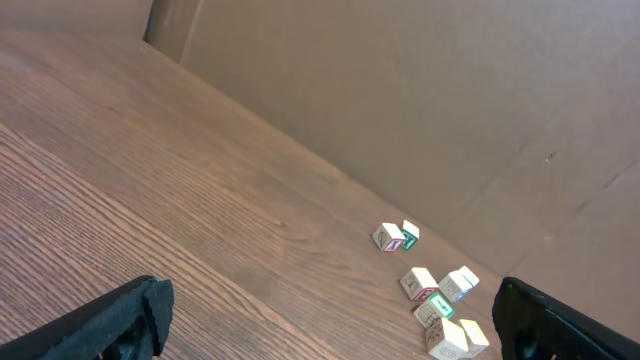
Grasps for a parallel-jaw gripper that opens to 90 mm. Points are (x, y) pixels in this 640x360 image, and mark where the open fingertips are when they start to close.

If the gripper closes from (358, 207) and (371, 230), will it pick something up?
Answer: No

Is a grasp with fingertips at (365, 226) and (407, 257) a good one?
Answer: Yes

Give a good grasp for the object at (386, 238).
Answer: [[370, 227], [403, 255]]

